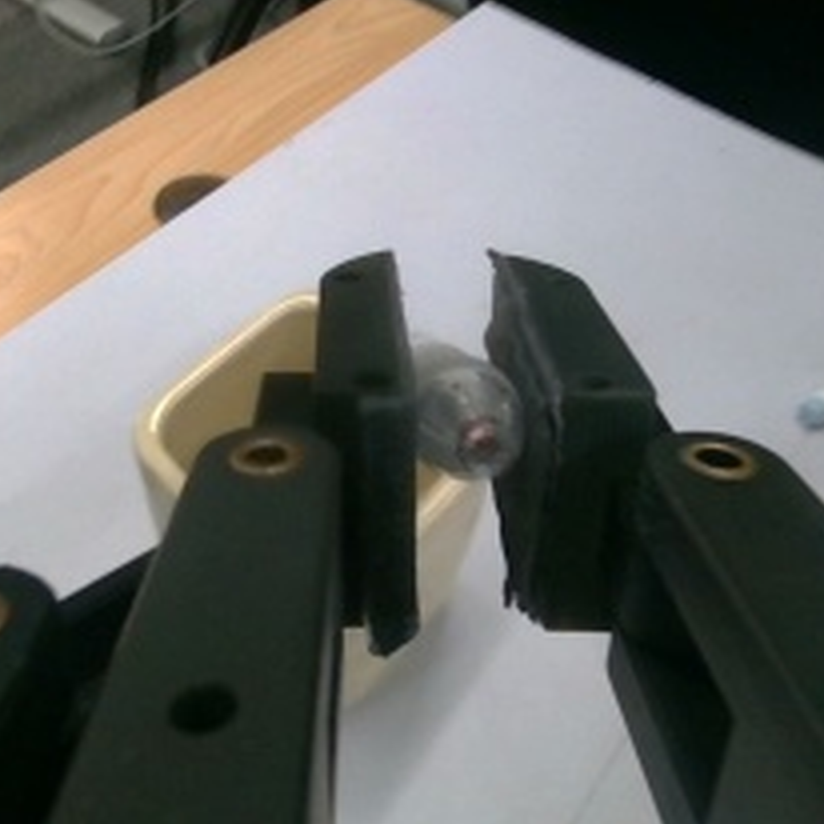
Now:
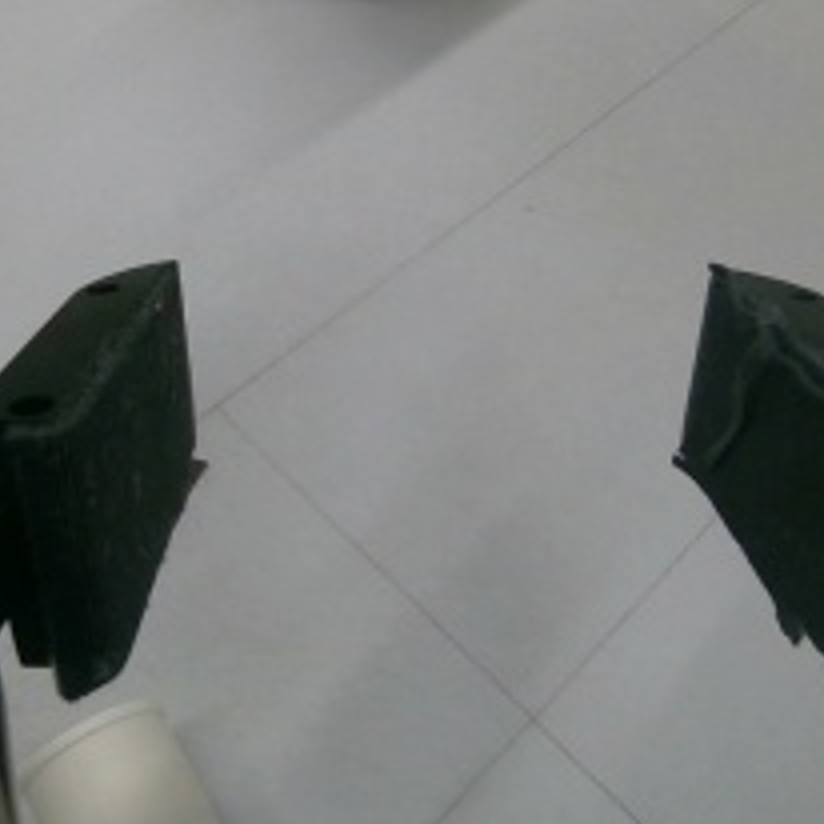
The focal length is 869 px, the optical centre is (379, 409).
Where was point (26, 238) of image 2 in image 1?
out of view
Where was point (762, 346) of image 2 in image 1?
on the gripper
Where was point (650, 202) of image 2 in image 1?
out of view
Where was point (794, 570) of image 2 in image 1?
on the gripper
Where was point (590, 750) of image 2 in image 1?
out of view
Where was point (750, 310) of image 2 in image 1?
on the gripper
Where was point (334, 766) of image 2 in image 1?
out of view
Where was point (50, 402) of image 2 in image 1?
on the gripper
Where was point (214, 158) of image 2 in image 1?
out of view
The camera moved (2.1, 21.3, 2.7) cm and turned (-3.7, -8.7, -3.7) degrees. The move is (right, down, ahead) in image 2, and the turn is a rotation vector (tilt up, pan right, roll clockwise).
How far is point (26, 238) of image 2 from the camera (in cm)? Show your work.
In image 1: out of view, so can't triangulate
Estimated depth ≈ 21.8 cm
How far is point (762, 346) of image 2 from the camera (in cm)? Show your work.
In image 1: it moves with the camera, so can't triangulate
Estimated depth ≈ 9.5 cm
